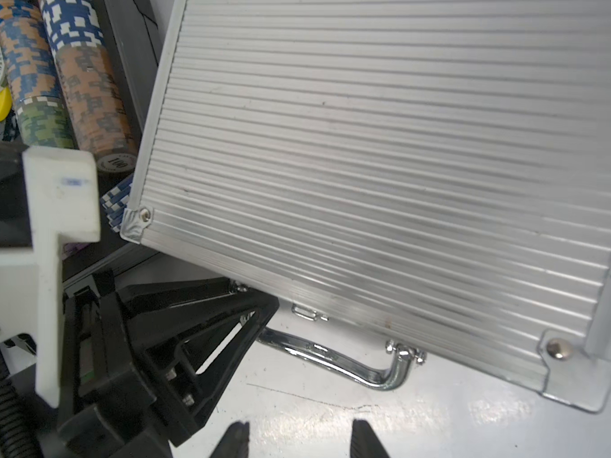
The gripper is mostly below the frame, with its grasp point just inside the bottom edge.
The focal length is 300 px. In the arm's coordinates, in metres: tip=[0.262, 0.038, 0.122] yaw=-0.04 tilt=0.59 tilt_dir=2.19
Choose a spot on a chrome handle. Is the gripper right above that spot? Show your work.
Chrome handle: pixel (382, 380)
Where the gripper would land: (366, 348)
Offset right in the picture ≈ 0.010 m
Offset up in the picture ≈ -0.019 m
Picture right, in the arm's axes = (cos(yaw), sin(yaw)) = (cos(-0.04), sin(-0.04)) = (0.999, -0.040)
Picture up, in the arm's axes = (-sin(yaw), cos(yaw)) = (0.040, 0.999)
Move = offset right · picture right + offset up · picture up = 0.010 · (0.999, -0.040) + (-0.019) · (0.040, 0.999) = (0.009, -0.019) m
New position = tip + move = (0.262, 0.038) + (0.009, -0.019) = (0.271, 0.019) m
Distance to move = √(0.009² + (-0.019)²) = 0.021 m
Lined up (within 0.02 m)? 0.021 ≥ 0.02, so no
